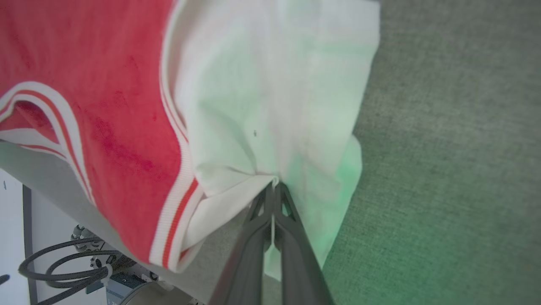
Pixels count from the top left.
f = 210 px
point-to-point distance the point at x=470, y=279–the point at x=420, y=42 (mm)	91
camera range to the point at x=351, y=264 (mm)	93
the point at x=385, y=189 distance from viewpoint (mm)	81
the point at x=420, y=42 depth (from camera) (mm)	70
